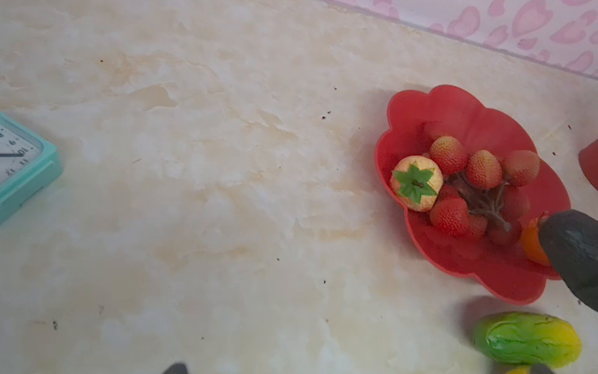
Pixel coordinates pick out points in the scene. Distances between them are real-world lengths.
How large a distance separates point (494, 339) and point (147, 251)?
0.966 ft

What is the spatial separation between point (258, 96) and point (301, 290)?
20.5cm

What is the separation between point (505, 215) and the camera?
0.376 meters

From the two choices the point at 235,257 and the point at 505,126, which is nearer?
the point at 235,257

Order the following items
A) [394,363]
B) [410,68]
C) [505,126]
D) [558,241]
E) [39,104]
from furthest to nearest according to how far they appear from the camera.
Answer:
[410,68]
[505,126]
[39,104]
[394,363]
[558,241]

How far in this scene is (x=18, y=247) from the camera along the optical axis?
309 mm

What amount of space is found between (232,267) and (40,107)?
209 mm

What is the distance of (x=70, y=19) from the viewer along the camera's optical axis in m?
0.419

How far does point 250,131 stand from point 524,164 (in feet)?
0.924

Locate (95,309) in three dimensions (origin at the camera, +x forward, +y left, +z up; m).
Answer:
(0.302, 0.140, -0.079)

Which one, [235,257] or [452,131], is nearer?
[235,257]

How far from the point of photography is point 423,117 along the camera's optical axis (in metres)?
0.446

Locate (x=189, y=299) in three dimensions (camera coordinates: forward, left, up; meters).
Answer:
(0.319, 0.081, -0.080)

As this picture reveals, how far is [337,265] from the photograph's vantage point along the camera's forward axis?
14.23 inches

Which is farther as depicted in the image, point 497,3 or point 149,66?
point 497,3

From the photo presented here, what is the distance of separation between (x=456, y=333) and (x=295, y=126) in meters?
0.256

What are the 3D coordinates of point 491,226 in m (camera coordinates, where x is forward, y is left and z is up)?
(0.408, -0.216, -0.041)

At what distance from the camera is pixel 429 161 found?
366mm

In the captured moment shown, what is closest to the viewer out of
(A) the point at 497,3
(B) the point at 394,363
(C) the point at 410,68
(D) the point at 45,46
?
(B) the point at 394,363

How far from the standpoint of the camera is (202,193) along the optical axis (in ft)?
1.192

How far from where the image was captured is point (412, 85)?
0.523 m

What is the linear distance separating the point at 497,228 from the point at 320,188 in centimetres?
20.2

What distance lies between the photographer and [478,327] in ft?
1.092
